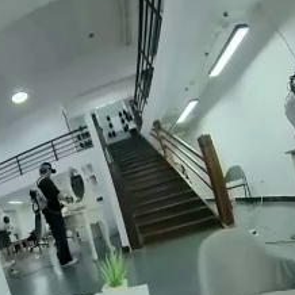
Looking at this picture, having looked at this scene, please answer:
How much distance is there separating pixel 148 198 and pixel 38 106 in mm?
5467

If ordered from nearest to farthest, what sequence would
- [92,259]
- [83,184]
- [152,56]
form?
[92,259] → [83,184] → [152,56]

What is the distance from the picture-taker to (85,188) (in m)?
3.362

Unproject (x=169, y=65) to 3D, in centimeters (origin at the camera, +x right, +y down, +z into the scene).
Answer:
(41.9, -136.6, 378.7)

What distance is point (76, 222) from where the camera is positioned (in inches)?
112.31

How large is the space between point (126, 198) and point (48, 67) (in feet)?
19.211

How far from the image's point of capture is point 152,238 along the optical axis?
9.832ft

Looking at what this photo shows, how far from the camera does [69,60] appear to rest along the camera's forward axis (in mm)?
7025

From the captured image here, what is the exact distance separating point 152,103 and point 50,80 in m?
3.899

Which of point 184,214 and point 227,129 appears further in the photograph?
point 227,129

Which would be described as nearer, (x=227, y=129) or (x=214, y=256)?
(x=214, y=256)

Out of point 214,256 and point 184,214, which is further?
point 184,214

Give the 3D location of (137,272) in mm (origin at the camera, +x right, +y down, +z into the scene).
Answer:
(-20, 1240, 1886)

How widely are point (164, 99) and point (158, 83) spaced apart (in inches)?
19.70

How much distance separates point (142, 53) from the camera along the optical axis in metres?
5.026

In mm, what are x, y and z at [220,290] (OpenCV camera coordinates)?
(291, 449, 632)

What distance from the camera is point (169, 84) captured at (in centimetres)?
442.9

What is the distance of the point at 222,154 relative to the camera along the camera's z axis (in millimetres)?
5023

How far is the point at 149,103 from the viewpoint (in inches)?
214.21

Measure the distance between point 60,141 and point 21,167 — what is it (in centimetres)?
170.6

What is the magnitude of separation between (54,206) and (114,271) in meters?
2.755

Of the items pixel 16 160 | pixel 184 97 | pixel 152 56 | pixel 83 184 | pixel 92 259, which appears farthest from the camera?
pixel 16 160

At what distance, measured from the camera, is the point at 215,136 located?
510.9cm
